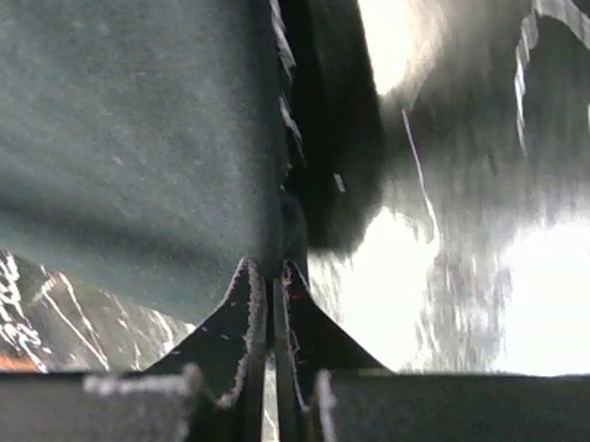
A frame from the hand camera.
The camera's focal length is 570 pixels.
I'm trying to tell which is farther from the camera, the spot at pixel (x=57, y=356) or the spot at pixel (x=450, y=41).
The spot at pixel (x=57, y=356)

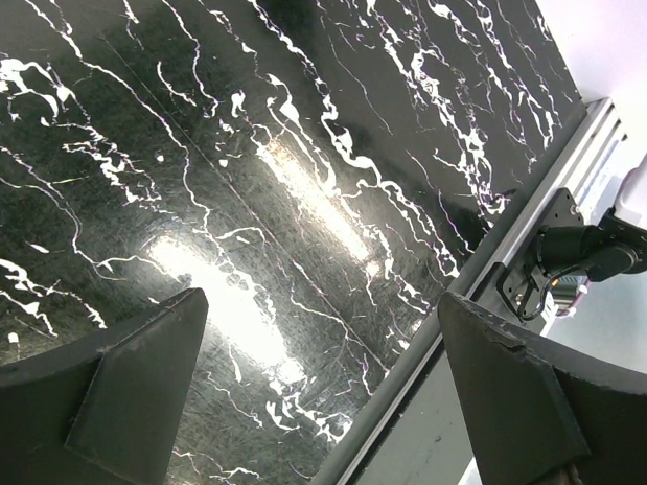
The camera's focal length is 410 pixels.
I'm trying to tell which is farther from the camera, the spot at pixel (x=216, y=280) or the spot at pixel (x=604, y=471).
The spot at pixel (x=216, y=280)

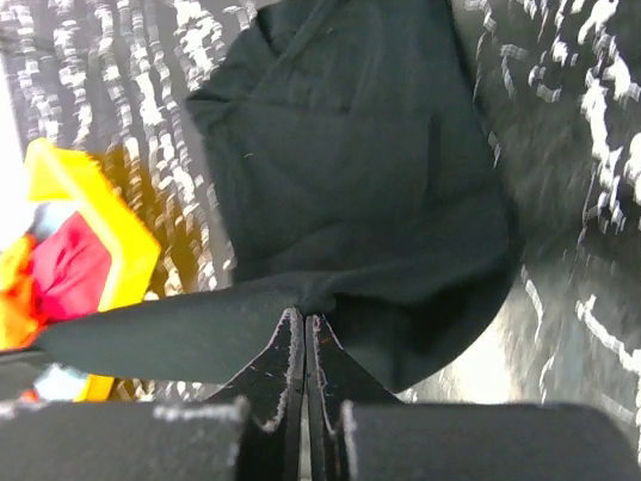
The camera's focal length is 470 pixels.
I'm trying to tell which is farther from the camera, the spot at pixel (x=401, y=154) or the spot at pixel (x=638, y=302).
The spot at pixel (x=401, y=154)

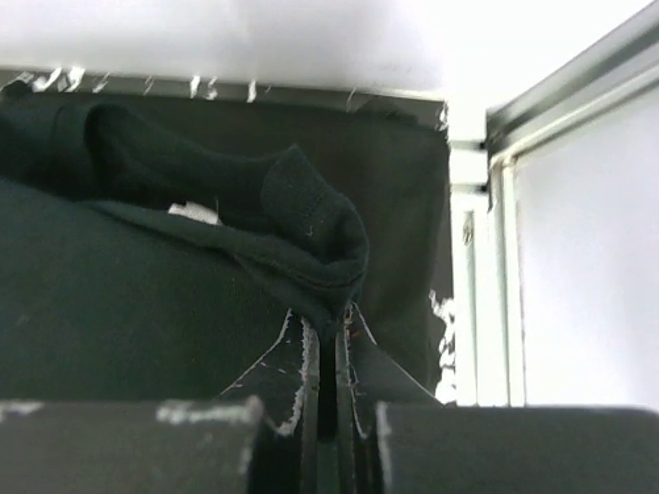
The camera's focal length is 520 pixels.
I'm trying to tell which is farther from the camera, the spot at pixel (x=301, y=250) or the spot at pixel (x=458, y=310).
The spot at pixel (x=458, y=310)

